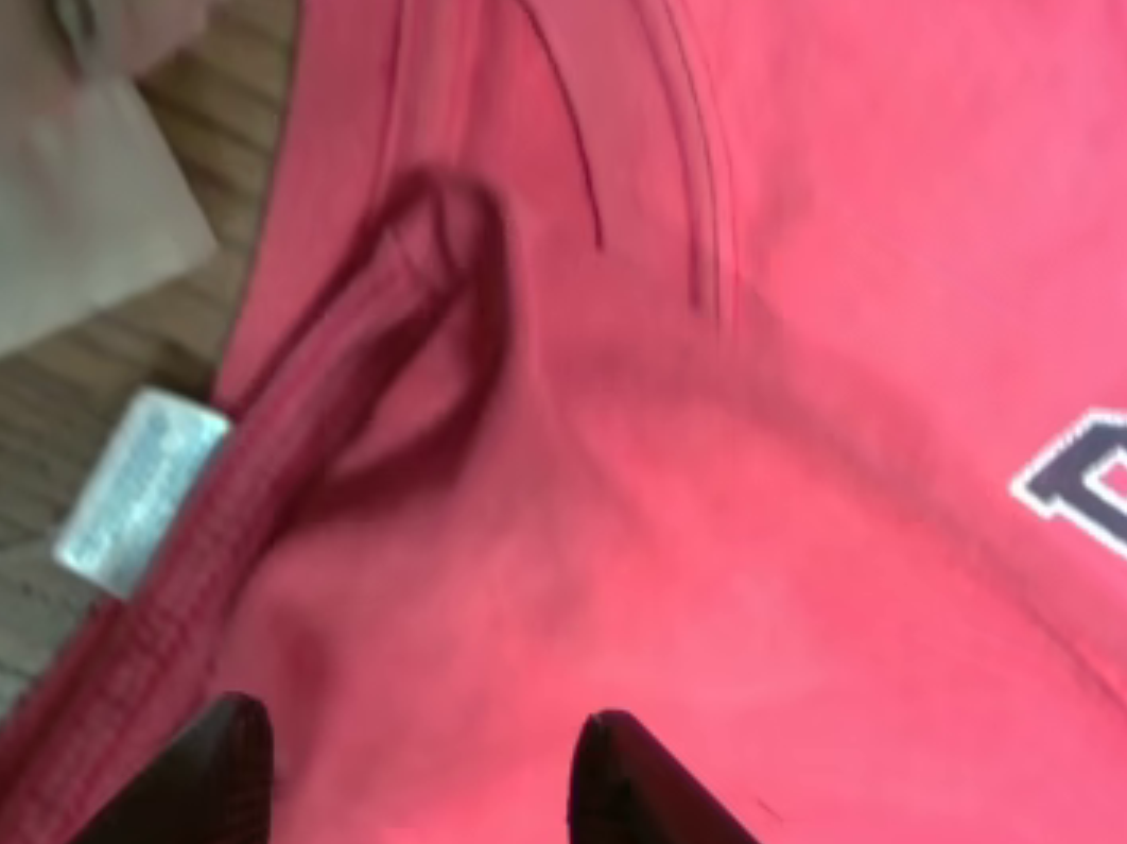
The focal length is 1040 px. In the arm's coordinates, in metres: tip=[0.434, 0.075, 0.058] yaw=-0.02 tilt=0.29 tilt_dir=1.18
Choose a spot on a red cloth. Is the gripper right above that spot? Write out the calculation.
Red cloth: pixel (797, 431)
Where the gripper would land: (381, 537)
Gap right in the image ≈ 0.067 m
Gap up in the image ≈ 0.014 m
Image right, in the arm's axes = (cos(yaw), sin(yaw)) = (cos(-0.02), sin(-0.02)) = (1.000, -0.020)
Image up, in the arm's axes = (-sin(yaw), cos(yaw)) = (0.020, 1.000)
Move = gap right * image right + gap up * image up = 0.067 * (1.000, -0.020) + 0.014 * (0.020, 1.000) = (0.067, 0.013) m
Target = tip + move = (0.434, 0.075) + (0.067, 0.013) = (0.501, 0.088) m
Length of the move = sqrt(0.067^2 + 0.013^2) = 0.068 m
Lined up (within 0.02 m)? 0.068 >= 0.02, so no
